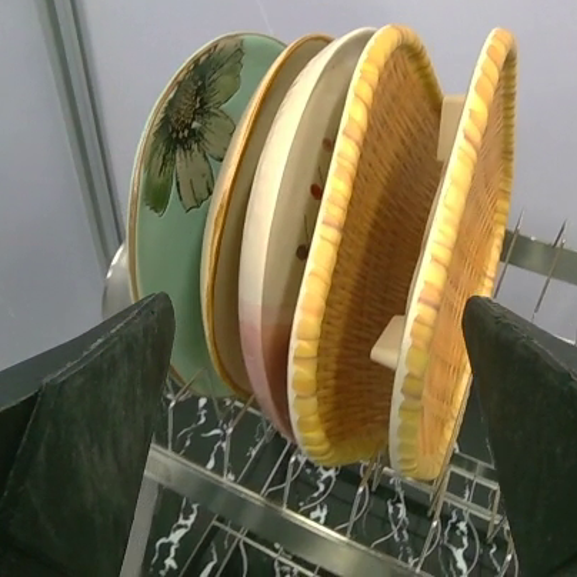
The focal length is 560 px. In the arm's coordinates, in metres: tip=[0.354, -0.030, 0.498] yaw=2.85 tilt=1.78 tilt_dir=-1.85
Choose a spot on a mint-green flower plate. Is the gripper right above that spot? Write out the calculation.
Mint-green flower plate: at (196, 113)
Going straight down, the gripper lands at: (301, 530)
Error right in the image ≈ -0.065 m
Error up in the image ≈ 0.150 m
Image right, in the arm's axes = (cos(yaw), sin(yaw)) = (cos(2.85), sin(2.85)) = (-0.958, 0.287)
Image up, in the arm's axes = (-sin(yaw), cos(yaw)) = (-0.287, -0.958)
Move = error right × image right + error up × image up = -0.065 × (-0.958, 0.287) + 0.150 × (-0.287, -0.958) = (0.019, -0.162) m
Target = tip + move = (0.354, -0.030) + (0.019, -0.162) = (0.373, -0.192) m
Length of the move = √(0.019² + (-0.162)²) = 0.163 m
Lined up (within 0.02 m)? 0.163 ≥ 0.02, so no
